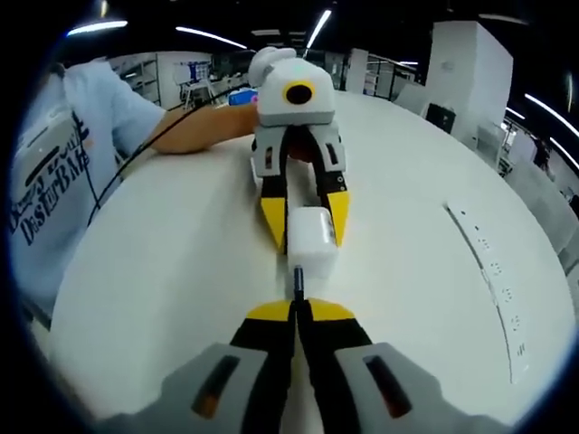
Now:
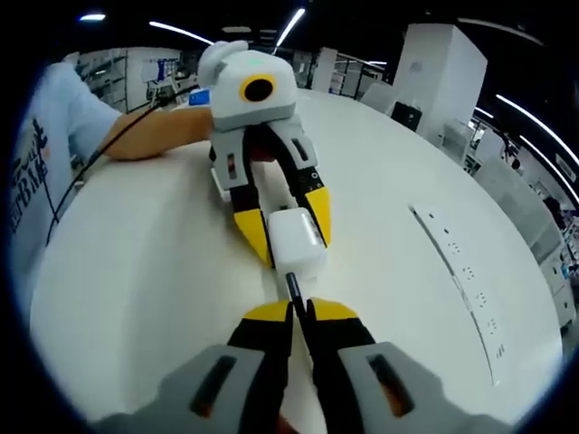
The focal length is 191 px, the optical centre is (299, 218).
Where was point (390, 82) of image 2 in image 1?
[422, 83]
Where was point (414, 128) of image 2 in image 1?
[449, 130]
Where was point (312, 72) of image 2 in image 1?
[345, 73]
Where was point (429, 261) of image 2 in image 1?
[458, 255]
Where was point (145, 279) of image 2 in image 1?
[188, 256]
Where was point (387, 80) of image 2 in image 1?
[420, 81]
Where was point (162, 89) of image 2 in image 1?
[196, 91]
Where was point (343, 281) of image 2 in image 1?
[377, 266]
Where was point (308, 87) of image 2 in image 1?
[343, 88]
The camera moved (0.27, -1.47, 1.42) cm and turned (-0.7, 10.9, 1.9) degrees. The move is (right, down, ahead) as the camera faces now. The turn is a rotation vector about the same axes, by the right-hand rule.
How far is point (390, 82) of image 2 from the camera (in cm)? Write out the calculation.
In image 1: (422, 83)
Lens distortion: too large to triangulate
Depth by eye ≈ 242.7 cm
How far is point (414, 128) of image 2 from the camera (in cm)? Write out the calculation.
In image 1: (449, 130)
Lens distortion: too large to triangulate
Depth by eye ≈ 207.4 cm
